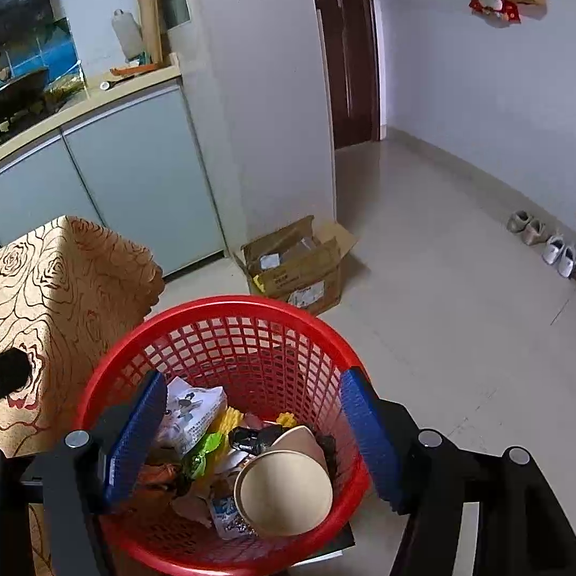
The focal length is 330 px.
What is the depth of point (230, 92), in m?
0.66
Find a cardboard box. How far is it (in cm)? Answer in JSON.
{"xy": [305, 278], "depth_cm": 94.1}
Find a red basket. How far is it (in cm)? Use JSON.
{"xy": [276, 357], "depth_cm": 28.0}
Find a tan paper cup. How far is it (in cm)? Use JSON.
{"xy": [282, 493], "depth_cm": 15.2}
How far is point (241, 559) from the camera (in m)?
0.14
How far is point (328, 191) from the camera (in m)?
0.98
